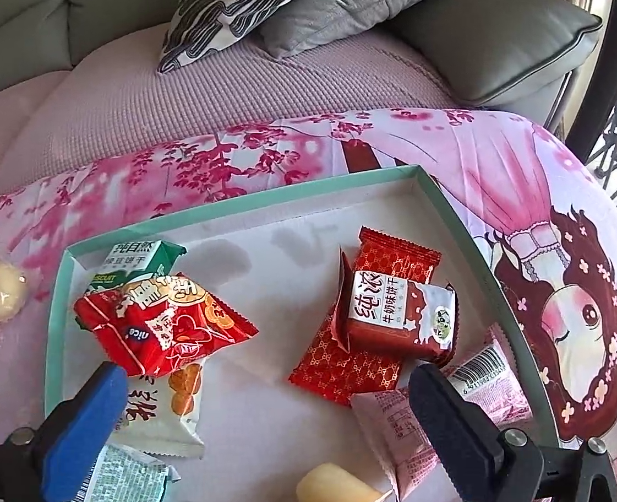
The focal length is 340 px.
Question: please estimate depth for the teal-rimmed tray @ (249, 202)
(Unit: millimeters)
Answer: 239 mm

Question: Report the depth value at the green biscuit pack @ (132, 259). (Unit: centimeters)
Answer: 20.5 cm

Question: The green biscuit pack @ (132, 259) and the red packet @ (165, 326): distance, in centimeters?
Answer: 8.1 cm

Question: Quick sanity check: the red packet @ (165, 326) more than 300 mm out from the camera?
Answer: no

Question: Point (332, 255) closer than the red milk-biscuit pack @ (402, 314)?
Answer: no

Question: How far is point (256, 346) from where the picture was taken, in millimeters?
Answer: 201 mm

